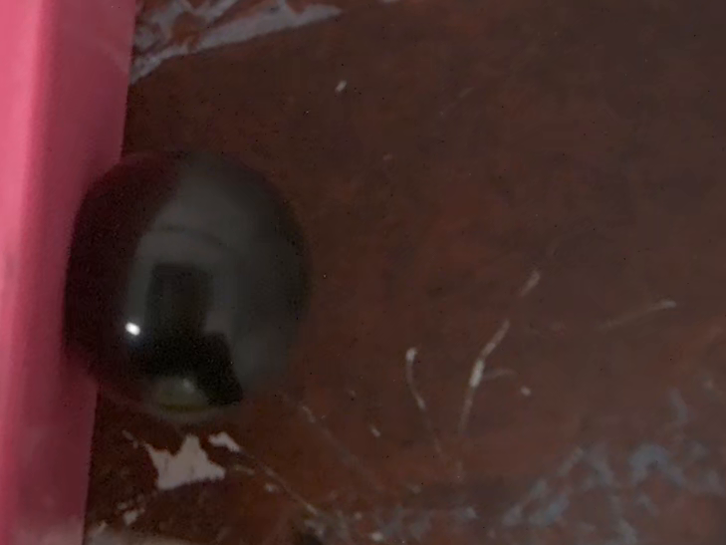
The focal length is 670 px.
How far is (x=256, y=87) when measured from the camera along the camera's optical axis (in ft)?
0.34

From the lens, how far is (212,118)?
10.4cm

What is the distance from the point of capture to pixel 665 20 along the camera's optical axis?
0.11 m

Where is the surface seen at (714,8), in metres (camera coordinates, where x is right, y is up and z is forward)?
(0.047, 0.036, 0.113)

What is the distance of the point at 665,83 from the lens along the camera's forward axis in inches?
4.47

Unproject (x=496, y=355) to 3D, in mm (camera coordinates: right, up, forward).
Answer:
(18, -11, 117)

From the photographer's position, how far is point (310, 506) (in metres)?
0.12

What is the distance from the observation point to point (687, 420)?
123mm

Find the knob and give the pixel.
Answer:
[187,281]

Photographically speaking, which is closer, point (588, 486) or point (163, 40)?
point (163, 40)

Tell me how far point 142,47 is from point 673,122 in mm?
78

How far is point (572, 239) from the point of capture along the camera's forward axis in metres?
0.12

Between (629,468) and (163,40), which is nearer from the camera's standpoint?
(163,40)

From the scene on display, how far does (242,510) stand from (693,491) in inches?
2.62

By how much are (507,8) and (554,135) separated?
0.02 m

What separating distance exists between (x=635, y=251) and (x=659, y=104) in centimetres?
2.0

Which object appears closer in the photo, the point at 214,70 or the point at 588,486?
the point at 214,70

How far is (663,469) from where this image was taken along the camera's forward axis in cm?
12.4
